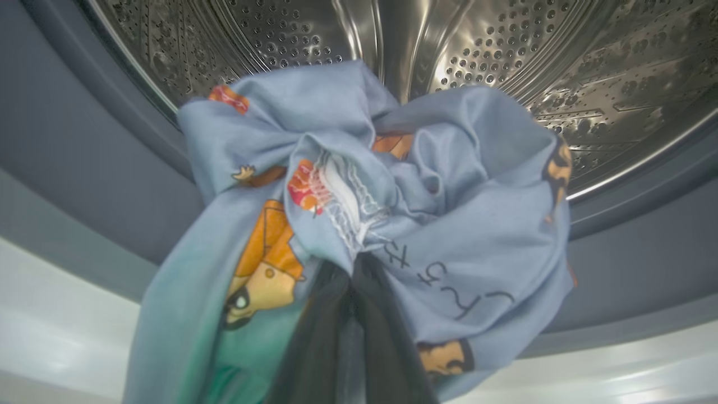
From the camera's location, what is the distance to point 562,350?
0.430ft

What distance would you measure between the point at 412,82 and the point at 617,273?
282mm

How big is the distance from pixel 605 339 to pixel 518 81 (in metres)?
0.31

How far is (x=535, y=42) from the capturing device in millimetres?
309

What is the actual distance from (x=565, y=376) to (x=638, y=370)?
0.03m

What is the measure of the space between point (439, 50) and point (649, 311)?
0.30 metres

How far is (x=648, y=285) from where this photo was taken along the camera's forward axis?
114 mm

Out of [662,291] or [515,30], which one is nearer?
[662,291]

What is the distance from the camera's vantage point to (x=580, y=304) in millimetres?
127

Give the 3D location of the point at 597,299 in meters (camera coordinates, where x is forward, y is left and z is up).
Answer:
(0.124, -0.111, -0.048)

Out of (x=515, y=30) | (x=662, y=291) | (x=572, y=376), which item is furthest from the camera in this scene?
(x=515, y=30)

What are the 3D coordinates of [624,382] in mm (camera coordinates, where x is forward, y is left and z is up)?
(137, -141, -99)

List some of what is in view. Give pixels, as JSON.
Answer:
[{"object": "grey seal", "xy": [85, 169]}, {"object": "steel drum", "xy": [561, 66]}, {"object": "washing machine", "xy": [589, 66]}]

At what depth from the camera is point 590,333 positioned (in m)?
0.12

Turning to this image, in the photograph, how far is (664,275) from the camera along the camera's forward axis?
0.11 m

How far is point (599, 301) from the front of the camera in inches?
4.85

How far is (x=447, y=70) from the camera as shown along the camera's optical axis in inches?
13.18
